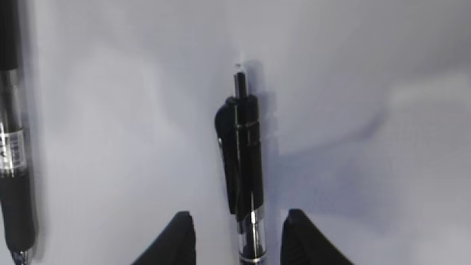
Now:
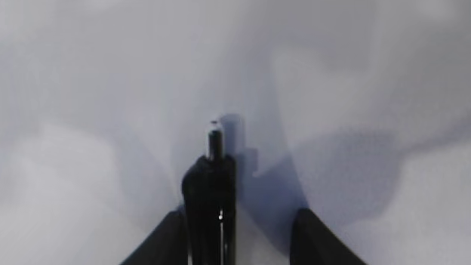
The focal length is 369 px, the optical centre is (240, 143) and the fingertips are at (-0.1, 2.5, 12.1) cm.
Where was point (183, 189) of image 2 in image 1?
[216, 125]
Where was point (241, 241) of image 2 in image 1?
[266, 171]
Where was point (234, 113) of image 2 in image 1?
[255, 60]
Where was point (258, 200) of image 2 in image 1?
[279, 140]
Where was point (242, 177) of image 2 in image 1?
[264, 114]
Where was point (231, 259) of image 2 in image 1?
[258, 181]
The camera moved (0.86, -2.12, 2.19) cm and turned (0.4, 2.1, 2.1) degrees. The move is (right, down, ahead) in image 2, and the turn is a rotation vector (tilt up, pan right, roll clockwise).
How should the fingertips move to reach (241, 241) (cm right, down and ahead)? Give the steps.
Same point in image 1: (266, 171)
Lens distortion: small
Corrected for the turn = (266, 171) rotated by (-0.4, -2.1, -2.1) degrees = (254, 173)
Parallax in y = 173 - 241 = -68 px
Pixels from centre = 173 - 143 = 30 px
Depth = (focal length * move down - pixels from centre * move ahead) / parallax = (369 * (-2.12) - 30 * 2.19) / (-68) = (-782.28 - 65.7) / (-68) = -847.98 / (-68) = 12.5 cm
Right of the camera = (x - centre x) * depth / focal length = (241 - 240) * 12.5 / 369 = 0.0 cm
Down from the camera = (y - centre y) * depth / focal length = (241 - 143) * 12.5 / 369 = 3.3 cm
From the fingertips = (right, down, depth) - fingertips = (0.0, 3.3, 12.5) - (-0.1, 2.5, 12.1) = (0.1, 0.8, 0.4) cm
Is that point where the fingertips would close? yes
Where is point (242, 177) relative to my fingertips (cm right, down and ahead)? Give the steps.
Same point in image 1: (264, 114)
Lens distortion: small
Corrected for the turn = (264, 114) rotated by (-0.4, -2.1, -2.1) degrees = (249, 116)
Parallax in y = 116 - 177 = -61 px
Pixels from centre = 116 - 143 = -27 px
Depth = (focal length * move down - pixels from centre * move ahead) / parallax = (369 * (-2.12) - (-27) * 2.19) / (-61) = (-782.28 - (-59.13)) / (-61) = -723.15 / (-61) = 11.9 cm
Right of the camera = (x - centre x) * depth / focal length = (242 - 240) * 11.9 / 369 = 0.1 cm
Down from the camera = (y - centre y) * depth / focal length = (177 - 143) * 11.9 / 369 = 1.1 cm
From the fingertips = (right, down, depth) - fingertips = (0.1, 1.1, 11.9) - (-0.1, 2.5, 12.1) = (0.2, -1.4, -0.2) cm
Is that point where the fingertips would close? maybe
